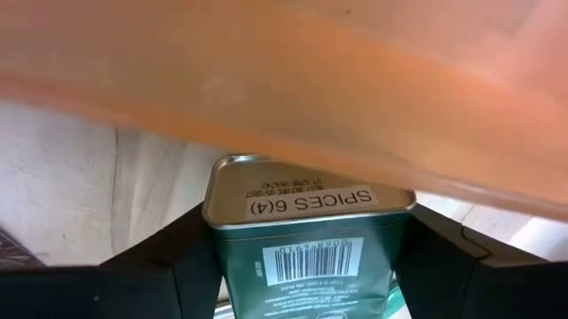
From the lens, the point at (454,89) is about 10 centimetres away.
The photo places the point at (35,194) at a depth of 10 centimetres.
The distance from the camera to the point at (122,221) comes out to 11 centimetres.
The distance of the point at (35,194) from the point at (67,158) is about 2 centimetres.
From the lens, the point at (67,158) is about 10 centimetres away.
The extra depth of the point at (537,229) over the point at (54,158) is 5 centimetres.
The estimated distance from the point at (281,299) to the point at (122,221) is 7 centimetres.
